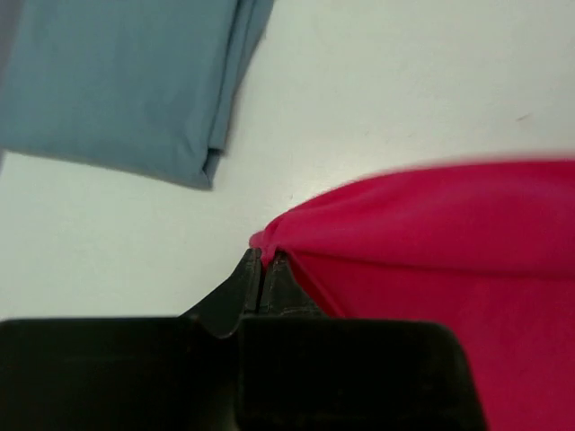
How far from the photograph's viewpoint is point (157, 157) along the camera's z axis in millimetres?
314

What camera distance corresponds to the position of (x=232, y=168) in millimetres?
326

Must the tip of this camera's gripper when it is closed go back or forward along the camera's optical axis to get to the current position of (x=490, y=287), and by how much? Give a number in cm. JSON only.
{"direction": "forward", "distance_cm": 7.8}

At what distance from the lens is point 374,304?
0.231 m

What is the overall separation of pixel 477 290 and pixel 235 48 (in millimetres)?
270

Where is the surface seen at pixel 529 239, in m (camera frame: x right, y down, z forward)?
(0.152, 0.012, 0.214)

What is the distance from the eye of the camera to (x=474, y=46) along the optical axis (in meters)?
0.293

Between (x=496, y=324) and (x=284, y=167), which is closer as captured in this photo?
(x=496, y=324)

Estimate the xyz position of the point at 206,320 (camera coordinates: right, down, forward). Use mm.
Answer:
(-16, 22, 77)

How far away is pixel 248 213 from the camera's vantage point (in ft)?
1.046

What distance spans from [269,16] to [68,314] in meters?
0.351

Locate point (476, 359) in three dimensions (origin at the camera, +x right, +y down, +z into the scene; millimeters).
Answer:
(128, 92, 228)

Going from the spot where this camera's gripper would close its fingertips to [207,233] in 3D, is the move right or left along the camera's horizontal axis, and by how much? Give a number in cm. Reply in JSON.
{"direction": "left", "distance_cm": 6.2}

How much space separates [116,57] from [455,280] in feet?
1.119

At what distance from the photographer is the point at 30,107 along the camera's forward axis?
1.148 feet

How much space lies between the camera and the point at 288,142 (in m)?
0.318

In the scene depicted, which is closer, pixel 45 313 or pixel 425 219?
pixel 425 219

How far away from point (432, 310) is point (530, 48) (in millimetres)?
231

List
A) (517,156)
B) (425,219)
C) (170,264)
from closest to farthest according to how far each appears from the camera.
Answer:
(425,219) < (517,156) < (170,264)

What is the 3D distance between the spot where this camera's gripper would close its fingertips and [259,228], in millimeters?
167

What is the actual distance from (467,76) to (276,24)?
0.178m

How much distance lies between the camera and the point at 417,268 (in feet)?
0.751

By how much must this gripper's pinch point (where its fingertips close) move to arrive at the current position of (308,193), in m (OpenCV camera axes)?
(0.030, -0.039, 0.159)

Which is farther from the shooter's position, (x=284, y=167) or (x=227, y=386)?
(x=284, y=167)

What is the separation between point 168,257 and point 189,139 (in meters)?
0.111

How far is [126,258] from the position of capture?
34.0 cm

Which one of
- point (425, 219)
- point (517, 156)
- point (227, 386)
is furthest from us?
point (517, 156)
